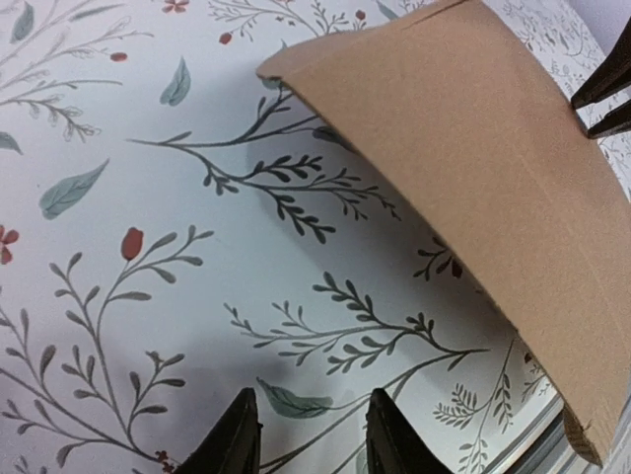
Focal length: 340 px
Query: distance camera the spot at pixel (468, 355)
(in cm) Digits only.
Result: 13.3
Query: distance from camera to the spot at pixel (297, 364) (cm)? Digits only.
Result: 11.1
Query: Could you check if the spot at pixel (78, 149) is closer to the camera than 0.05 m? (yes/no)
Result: no
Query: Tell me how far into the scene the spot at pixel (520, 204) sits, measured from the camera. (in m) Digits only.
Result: 0.084
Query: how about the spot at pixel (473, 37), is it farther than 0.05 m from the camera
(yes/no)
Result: yes
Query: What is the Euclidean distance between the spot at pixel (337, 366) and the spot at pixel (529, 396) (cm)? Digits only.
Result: 11.7
